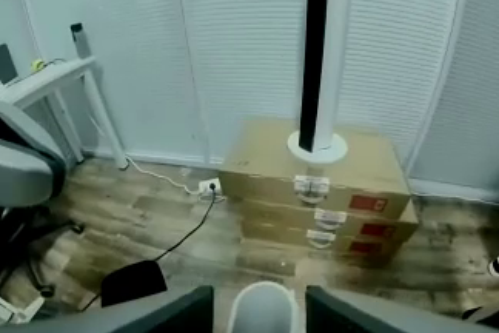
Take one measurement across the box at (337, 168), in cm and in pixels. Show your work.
Physical size ≈ 69.4 cm
Opposite edges: (227, 154), (405, 178)
Apparent size = √((405 − 227)² + (178 − 154)²) = 180 px
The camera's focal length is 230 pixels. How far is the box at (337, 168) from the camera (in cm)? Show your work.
Distance = focal length × physical size / apparent size = 230 × 69.4 / 180 = 88.7 cm
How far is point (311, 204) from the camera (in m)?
0.850
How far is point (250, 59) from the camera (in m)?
1.007
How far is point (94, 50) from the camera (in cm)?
108.5
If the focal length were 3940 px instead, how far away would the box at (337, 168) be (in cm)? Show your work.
Distance = focal length × physical size / apparent size = 3940 × 69.4 / 180 = 1519.1 cm
